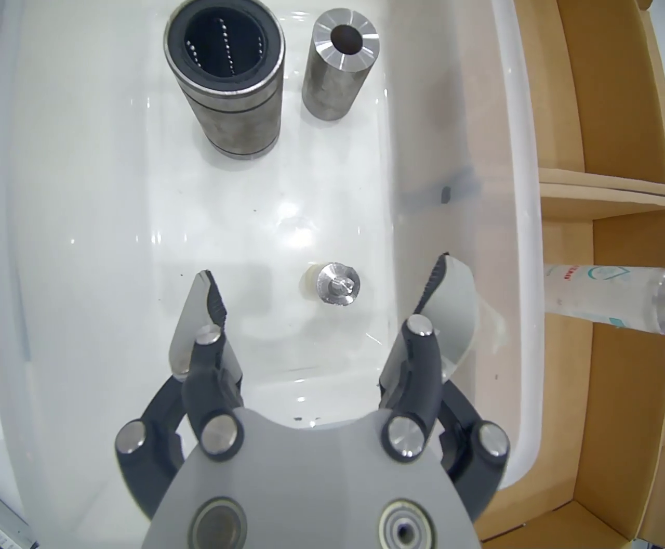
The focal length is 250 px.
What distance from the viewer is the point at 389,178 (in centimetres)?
18.8

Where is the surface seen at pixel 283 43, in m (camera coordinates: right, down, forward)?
(-0.017, -0.098, 0.105)

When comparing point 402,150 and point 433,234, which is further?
point 402,150

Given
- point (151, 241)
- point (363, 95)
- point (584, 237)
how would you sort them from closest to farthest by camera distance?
point (151, 241) < point (363, 95) < point (584, 237)

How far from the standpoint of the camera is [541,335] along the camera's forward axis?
99 millimetres

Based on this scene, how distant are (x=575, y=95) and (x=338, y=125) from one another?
253 mm

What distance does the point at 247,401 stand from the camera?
0.174 metres

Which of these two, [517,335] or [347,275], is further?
[347,275]

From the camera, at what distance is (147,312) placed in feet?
0.523

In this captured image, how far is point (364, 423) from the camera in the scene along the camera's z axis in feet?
0.197

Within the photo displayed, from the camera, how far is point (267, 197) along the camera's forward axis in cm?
17.4

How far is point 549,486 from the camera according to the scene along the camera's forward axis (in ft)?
0.741

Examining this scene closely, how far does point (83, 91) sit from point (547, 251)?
0.377m

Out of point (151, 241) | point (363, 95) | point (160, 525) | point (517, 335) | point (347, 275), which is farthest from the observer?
point (363, 95)

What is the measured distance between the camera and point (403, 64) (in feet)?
0.541

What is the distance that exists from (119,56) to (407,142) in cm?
19.9

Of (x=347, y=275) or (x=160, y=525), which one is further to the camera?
(x=347, y=275)

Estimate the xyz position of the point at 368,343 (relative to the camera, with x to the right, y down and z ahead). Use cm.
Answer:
(3.5, 6.2, 19.1)

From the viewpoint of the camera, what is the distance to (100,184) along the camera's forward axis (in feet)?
0.486

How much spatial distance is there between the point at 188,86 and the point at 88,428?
21.7 centimetres

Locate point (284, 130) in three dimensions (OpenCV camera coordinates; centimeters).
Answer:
(-2.8, -9.5, 17.5)

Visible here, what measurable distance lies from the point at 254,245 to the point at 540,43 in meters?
0.329

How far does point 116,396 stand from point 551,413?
0.373m
